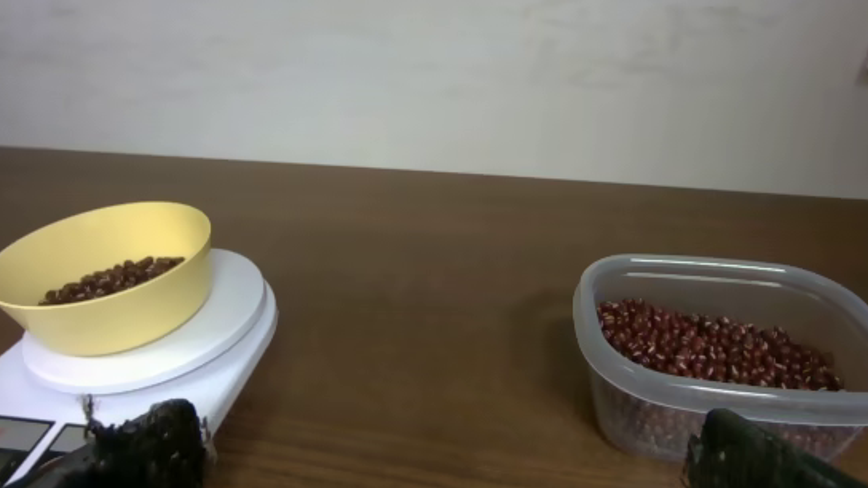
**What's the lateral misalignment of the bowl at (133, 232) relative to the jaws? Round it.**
Left 0.23 metres

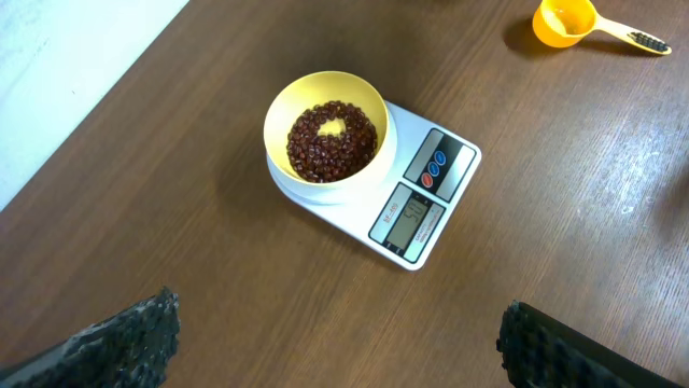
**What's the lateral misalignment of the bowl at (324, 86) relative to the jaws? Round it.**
Left 0.02 metres

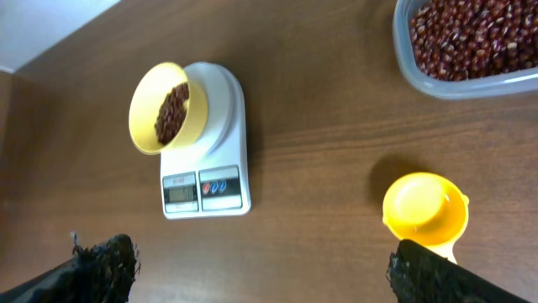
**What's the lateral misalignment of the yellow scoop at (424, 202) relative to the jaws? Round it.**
Right 0.14 metres

